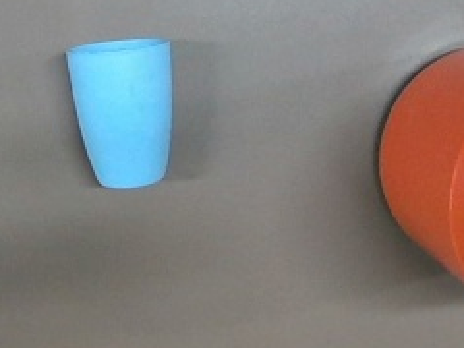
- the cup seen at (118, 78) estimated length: 11.2 centimetres
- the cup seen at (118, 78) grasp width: 6.8 centimetres
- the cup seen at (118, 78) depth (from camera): 54.2 centimetres
